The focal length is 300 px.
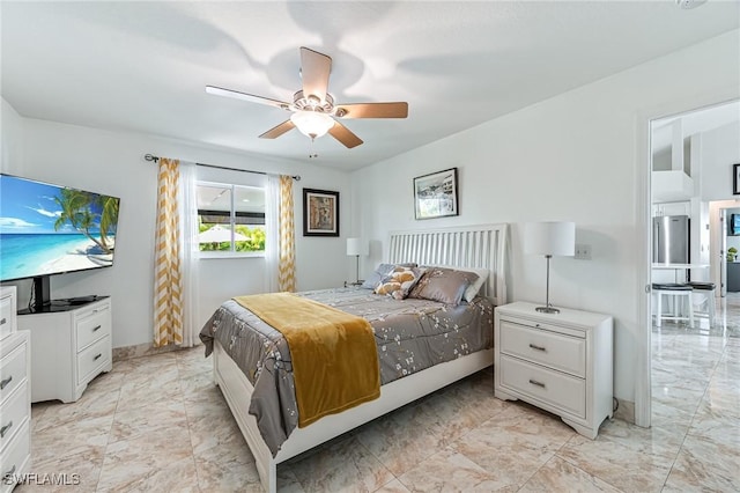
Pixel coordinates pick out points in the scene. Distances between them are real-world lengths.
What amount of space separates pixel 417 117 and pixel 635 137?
5.84 feet

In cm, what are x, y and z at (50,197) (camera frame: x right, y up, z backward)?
(-272, 42, -258)

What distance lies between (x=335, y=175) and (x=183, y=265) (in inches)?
105

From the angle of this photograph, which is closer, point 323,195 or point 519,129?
point 519,129

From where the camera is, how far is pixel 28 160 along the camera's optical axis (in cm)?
311

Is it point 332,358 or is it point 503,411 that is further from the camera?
point 503,411

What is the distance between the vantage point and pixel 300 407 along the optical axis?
1.64 meters

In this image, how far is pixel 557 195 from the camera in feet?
8.86

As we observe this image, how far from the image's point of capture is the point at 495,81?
243 centimetres

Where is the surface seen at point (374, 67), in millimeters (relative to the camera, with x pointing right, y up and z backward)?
(29, 1291, -2195)

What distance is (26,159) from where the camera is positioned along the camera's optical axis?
3096 millimetres

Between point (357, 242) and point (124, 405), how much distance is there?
3172mm

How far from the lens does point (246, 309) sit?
8.04ft

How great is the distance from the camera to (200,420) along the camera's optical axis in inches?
90.0

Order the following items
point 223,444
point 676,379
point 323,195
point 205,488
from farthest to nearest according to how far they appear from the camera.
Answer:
point 323,195 → point 676,379 → point 223,444 → point 205,488

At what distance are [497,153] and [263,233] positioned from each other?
10.8 ft

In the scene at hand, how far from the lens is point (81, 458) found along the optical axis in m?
1.87

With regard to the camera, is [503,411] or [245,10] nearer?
[245,10]

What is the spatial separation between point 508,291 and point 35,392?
4216mm

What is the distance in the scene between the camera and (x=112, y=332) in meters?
3.44

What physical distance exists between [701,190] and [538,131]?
5453mm

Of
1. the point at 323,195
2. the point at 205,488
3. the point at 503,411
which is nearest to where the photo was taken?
the point at 205,488

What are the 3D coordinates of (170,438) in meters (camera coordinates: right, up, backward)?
(-1.36, -1.31, -2.08)
